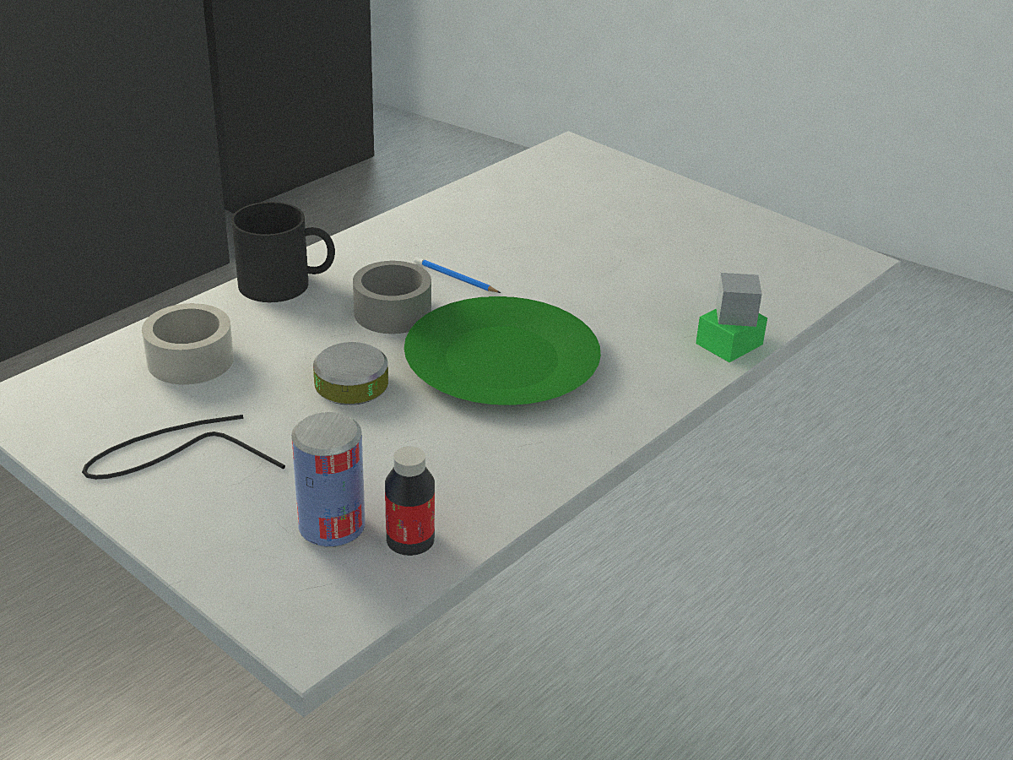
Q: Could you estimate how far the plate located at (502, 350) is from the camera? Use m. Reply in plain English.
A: In this image, the depth of the plate located at (502, 350) is roughly 1.54 metres.
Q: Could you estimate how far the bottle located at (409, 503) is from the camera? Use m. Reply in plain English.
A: In this image, the depth of the bottle located at (409, 503) is roughly 1.21 metres.
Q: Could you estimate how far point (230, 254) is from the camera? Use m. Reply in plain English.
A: In this image, the depth of point (230, 254) is roughly 3.59 metres.
